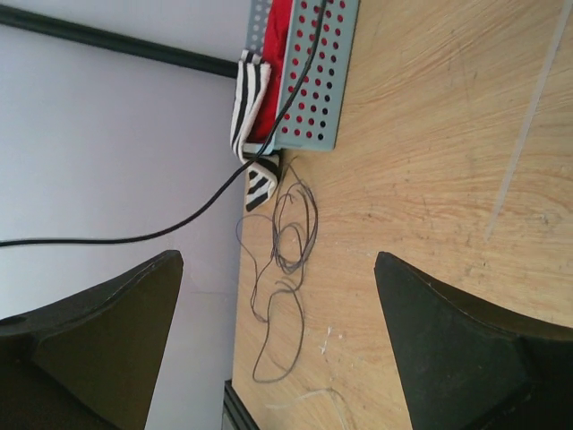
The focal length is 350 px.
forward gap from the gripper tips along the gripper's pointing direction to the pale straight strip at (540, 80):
4 in.
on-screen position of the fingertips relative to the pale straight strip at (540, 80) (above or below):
Below.
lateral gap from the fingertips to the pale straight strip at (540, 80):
6 in right.
